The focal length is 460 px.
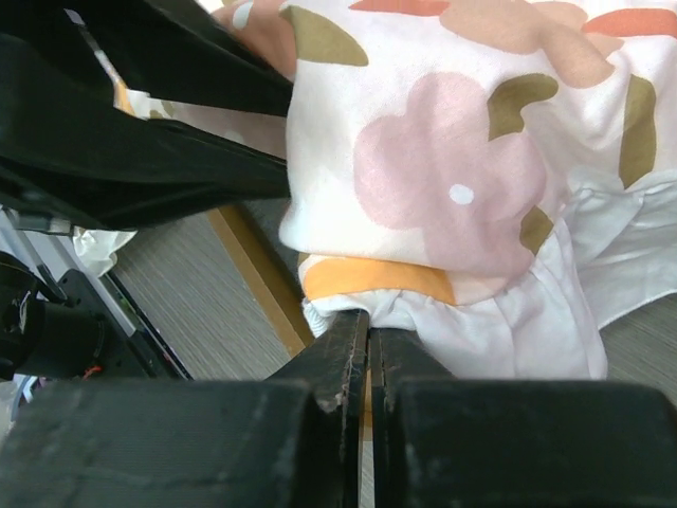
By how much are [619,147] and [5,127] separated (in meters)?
0.173

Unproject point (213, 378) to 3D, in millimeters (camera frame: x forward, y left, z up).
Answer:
(380, 101, -101)

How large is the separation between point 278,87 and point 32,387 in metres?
0.458

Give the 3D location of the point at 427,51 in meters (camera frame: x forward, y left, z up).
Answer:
(0.131, -0.026, 0.059)

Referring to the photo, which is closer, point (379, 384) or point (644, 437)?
point (644, 437)

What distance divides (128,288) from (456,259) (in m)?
0.424

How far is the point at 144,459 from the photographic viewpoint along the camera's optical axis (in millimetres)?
32

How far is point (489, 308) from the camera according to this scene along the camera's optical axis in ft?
0.405

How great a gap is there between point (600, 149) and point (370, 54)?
8.4 cm

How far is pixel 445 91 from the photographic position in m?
0.128

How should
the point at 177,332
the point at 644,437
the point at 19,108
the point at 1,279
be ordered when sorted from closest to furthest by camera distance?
the point at 644,437 → the point at 19,108 → the point at 1,279 → the point at 177,332

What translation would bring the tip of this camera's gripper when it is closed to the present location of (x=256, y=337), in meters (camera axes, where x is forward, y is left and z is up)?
(0.226, 0.075, -0.050)

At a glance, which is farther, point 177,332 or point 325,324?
point 177,332

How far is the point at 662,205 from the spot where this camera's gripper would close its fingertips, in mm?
125

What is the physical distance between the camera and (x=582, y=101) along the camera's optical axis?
0.471 feet

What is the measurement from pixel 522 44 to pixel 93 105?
4.80 inches

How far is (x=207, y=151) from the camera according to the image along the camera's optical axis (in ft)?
0.508

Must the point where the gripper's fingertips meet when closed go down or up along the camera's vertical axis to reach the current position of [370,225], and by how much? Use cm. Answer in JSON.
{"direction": "up", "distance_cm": 2.5}

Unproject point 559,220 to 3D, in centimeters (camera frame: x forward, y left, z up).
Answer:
(14.2, -7.1, 1.1)

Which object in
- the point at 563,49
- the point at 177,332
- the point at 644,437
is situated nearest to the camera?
the point at 644,437

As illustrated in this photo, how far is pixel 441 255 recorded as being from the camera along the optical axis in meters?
0.121

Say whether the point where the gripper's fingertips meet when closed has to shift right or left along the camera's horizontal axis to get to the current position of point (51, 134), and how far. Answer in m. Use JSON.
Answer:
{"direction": "left", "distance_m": 0.076}

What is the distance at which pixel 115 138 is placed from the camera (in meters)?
0.128

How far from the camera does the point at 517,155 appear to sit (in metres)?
0.131

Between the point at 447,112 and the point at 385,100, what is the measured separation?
0.018 meters

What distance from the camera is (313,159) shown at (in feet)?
0.444
